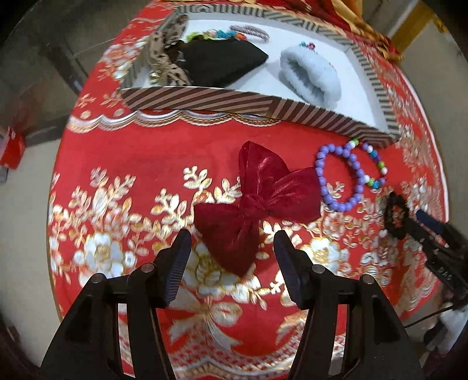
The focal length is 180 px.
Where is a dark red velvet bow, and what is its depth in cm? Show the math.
Location: (254, 204)
Edges: (203, 240), (293, 171)
Span in the image = √((293 − 203)² + (240 − 171)²) = 113 px
True span ≈ 9.0 cm
Distance = focal length × true span ÷ span in the image = 180 × 9.0 ÷ 113 = 14.3 cm
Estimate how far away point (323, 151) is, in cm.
16.1
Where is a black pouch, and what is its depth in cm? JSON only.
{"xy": [222, 61], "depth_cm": 13.7}
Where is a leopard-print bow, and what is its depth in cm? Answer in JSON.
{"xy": [166, 55], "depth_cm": 15.0}
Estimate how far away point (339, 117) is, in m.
0.14
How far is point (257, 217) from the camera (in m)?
0.13
